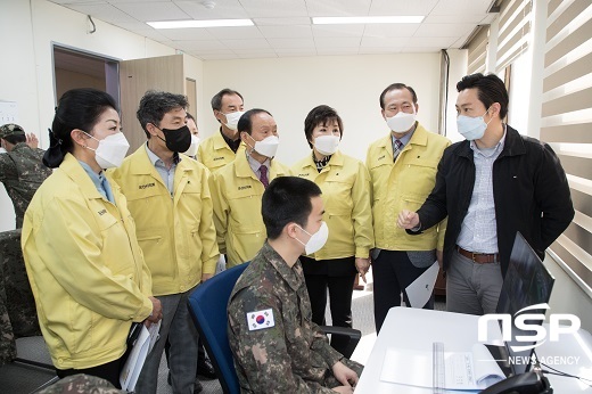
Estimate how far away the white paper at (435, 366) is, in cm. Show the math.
Opposite edges: (380, 372), (504, 374)
Real size ≈ 36.6 cm
Size in pixels = √((504 − 380)² + (374 − 372)²) = 124 px
Focal length ≈ 420 px
Distance = focal length × real size / size in pixels = 420 × 36.6 / 124 = 124.0 cm
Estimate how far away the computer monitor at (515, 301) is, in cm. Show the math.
Opposite edges: (518, 232), (513, 374)
Real size ≈ 37.0 cm
Size in pixels = √((518 − 513)² + (374 − 232)²) = 142 px
Distance = focal length × real size / size in pixels = 420 × 37.0 / 142 = 109.4 cm
